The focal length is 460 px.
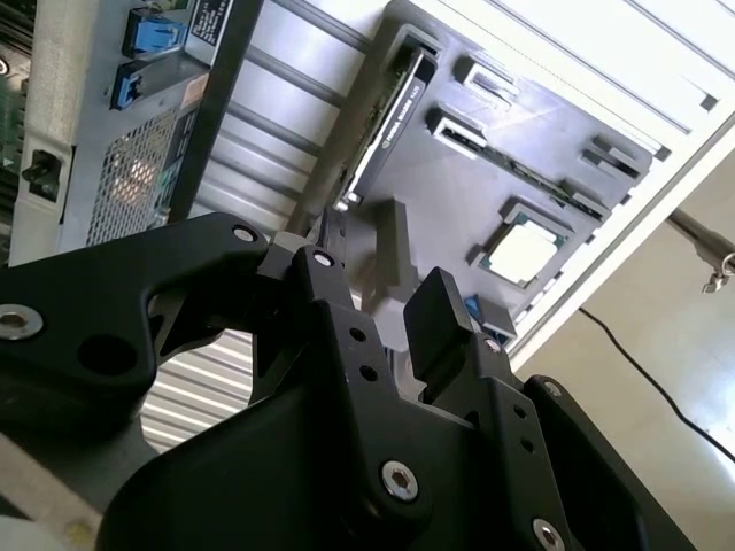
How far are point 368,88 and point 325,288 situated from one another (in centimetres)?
23.9

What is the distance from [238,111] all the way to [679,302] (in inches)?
62.81

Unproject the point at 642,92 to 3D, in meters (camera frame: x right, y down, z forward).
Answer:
(0.188, -0.124, 0.307)

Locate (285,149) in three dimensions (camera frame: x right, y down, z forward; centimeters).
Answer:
(-5.9, -9.1, 33.2)

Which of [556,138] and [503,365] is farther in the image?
[556,138]

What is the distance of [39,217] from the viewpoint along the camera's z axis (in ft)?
0.576

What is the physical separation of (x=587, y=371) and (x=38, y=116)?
5.733 ft

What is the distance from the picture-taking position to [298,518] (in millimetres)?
58

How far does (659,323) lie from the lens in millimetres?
1494

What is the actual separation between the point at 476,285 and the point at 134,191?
265 mm

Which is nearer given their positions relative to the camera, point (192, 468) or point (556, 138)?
point (192, 468)

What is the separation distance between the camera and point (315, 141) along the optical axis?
328 mm

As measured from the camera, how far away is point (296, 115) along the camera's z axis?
0.318 meters

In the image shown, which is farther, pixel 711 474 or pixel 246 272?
pixel 711 474

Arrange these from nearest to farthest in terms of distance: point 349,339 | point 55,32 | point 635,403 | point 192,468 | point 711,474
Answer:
point 192,468
point 349,339
point 55,32
point 635,403
point 711,474

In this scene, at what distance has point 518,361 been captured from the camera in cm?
43.6

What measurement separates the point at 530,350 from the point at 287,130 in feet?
0.969

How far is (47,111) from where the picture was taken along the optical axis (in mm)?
154

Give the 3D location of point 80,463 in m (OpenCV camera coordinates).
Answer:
(-0.037, 0.025, 0.059)

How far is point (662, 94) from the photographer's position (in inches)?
12.11

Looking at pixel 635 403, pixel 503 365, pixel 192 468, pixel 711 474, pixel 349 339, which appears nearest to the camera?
pixel 192 468

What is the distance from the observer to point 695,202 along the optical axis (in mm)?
1219

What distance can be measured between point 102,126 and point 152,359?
14.7 cm
